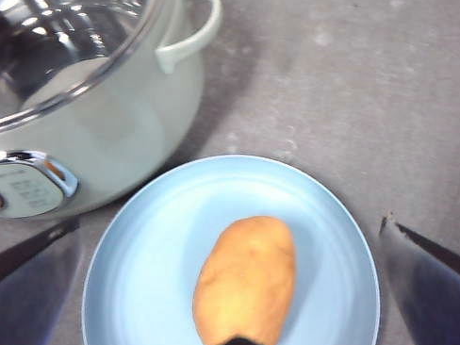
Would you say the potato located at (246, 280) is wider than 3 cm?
yes
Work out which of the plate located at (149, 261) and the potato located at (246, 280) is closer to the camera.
potato
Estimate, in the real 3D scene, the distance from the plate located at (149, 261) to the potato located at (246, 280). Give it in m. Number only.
0.101
